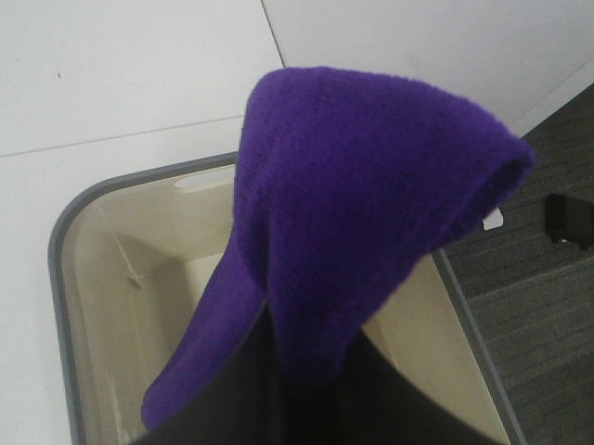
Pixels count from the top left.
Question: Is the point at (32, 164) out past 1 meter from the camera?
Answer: No

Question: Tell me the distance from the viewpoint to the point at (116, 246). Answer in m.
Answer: 0.364

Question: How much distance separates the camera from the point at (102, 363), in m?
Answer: 0.332

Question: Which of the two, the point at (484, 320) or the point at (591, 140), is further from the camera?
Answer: point at (591, 140)

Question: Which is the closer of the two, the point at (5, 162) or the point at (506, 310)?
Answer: point at (5, 162)

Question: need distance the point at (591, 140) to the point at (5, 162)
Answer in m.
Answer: 1.950

